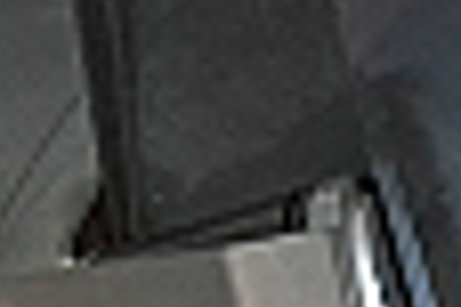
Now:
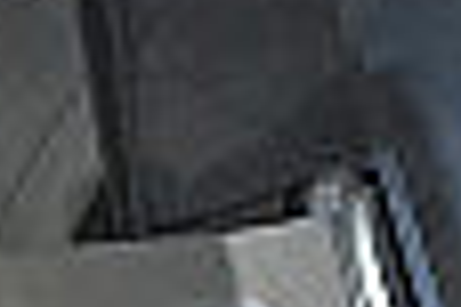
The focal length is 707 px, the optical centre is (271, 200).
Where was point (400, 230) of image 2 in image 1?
[400, 246]
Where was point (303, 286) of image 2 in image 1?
[301, 302]
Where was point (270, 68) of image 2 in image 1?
[270, 74]
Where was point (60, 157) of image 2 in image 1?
[60, 162]
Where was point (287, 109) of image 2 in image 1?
[286, 115]
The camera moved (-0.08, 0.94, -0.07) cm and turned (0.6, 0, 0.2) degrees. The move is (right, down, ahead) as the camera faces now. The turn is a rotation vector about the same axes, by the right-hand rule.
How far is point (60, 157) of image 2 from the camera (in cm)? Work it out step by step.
Match in image 1: (60, 162)
Lens distortion: small
Corrected for the turn = (60, 162) rotated by (-0.6, 0, -0.2) degrees = (60, 170)
Shift in y = 170 − 157 = 13 px
Pixels from centre = 170 − 200 = -30 px
Depth = (focal length × move down − pixels from centre × move ahead) ÷ shift = (707 × 0.94 − (-30) × (-0.07)) ÷ 13 = (664.58 − 2.1) ÷ 13 = 662.48 ÷ 13 = 51.0 cm
